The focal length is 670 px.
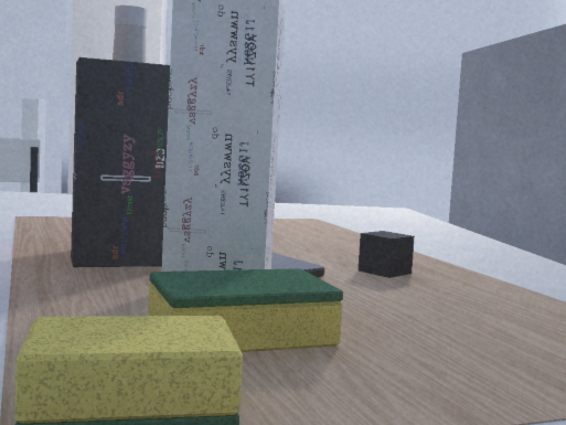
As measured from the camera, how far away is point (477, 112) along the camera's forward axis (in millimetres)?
1158

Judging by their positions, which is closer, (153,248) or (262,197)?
(262,197)

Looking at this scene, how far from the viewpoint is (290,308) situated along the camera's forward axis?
37.7 cm

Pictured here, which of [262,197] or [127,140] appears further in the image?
[127,140]

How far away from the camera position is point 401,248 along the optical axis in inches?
23.72

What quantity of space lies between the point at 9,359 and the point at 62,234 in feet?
1.320

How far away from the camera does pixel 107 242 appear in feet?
1.870

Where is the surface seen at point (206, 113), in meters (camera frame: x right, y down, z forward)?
(-0.050, -0.065, 0.439)

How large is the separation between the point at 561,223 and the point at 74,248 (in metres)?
0.632

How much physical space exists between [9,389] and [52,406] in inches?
2.33

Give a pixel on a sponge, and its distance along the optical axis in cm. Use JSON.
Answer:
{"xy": [255, 305], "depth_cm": 37.0}

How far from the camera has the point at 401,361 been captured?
0.372 m

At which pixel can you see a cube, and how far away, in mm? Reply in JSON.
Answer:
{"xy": [385, 253], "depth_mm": 596}

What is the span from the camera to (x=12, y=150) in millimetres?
2471

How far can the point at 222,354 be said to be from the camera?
26.9 centimetres

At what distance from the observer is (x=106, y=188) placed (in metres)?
0.564

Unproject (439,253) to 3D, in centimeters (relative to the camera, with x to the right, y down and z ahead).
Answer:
(17.5, 4.5, 75.1)

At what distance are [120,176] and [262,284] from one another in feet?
0.738
